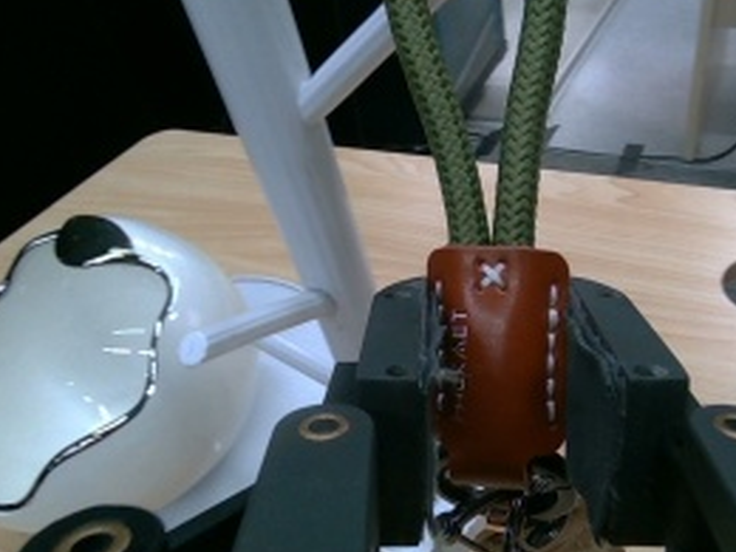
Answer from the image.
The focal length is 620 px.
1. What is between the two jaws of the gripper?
A reddish-brown leather tab attached to a green braided cord is between the jaws.
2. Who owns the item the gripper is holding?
Can't tell from the photo.
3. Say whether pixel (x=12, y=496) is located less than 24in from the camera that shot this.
Yep.
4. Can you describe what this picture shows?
A dark gripper holds a leather keychain with a green braided cord in front of a white stand with pegs, with a shiny white rounded object to the left on a light wooden table.
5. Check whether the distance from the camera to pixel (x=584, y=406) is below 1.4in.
Nope.
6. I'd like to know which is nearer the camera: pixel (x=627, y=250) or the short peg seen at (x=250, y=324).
The short peg seen at (x=250, y=324).
